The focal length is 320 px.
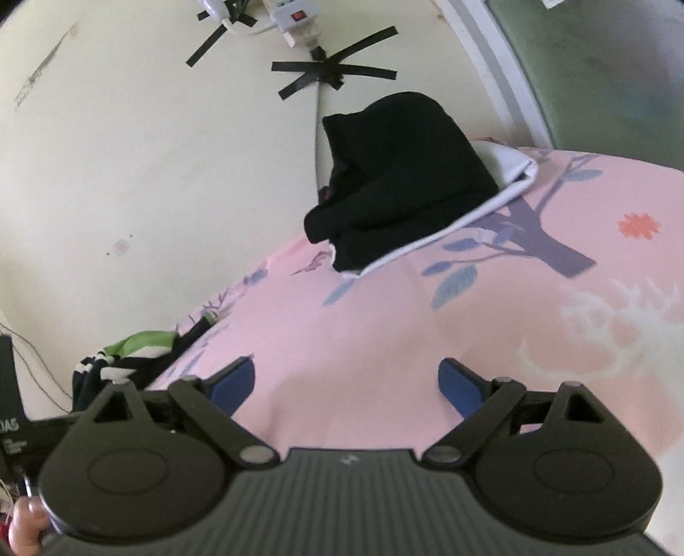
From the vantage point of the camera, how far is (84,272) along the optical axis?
50.4 centimetres

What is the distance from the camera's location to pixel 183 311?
576 millimetres

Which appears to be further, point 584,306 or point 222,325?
point 222,325

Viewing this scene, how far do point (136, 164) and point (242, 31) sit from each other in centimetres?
30.3

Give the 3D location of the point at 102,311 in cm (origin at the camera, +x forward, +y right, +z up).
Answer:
(54.5, -55.8, -4.9)

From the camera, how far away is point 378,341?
206 millimetres

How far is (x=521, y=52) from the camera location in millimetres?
343

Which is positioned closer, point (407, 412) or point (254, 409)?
point (407, 412)

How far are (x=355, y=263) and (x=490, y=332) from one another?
0.573 ft

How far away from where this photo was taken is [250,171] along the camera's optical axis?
0.494 meters

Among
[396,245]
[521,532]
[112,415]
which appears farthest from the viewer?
[396,245]

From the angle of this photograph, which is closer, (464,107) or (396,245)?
(396,245)

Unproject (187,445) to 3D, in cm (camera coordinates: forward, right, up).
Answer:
(5.4, -3.5, -3.3)

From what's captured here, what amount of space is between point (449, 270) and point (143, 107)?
572 millimetres

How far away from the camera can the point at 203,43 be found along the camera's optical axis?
0.383 meters

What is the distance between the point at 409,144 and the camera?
1.051 ft

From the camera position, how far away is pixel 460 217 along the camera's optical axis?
0.278 meters

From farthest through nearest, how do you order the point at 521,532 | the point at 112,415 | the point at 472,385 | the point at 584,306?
1. the point at 584,306
2. the point at 472,385
3. the point at 112,415
4. the point at 521,532

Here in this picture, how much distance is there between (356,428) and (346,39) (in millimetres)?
559

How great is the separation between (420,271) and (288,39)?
1.445 ft

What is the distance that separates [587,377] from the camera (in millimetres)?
102

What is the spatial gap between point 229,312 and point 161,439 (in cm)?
44.7

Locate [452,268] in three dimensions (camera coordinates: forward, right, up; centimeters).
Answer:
(22.8, 7.3, 1.5)
